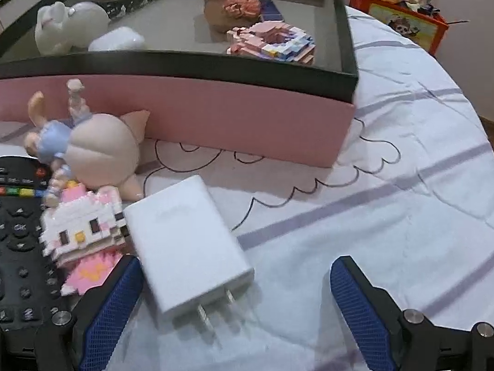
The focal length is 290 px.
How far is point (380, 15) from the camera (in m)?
0.693
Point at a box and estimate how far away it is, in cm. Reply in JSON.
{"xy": [418, 27], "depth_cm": 67.6}
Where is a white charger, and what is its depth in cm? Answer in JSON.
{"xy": [193, 261], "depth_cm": 10.4}
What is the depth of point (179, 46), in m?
0.208
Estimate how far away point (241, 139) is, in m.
0.145
